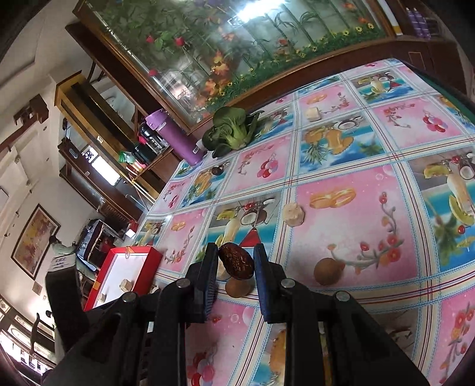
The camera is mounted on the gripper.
Quick check: the pale peeled banana chunk at [293, 214] wider than 0.05m? Return a boolean.
false
Please tell me whether the wrinkled dark-red date at [236, 260] or the round brown longan at [237, 287] is farther from the camera.
round brown longan
The pale peeled banana chunk at [293, 214] to the round brown longan at [237, 287], how far (m)? Roughly is fine. Digits only.
0.09
Please tell me the depth of the pale peeled banana chunk at [293, 214] as seen from the camera. Measure in m. Roughly is fine. Digits only.
0.18
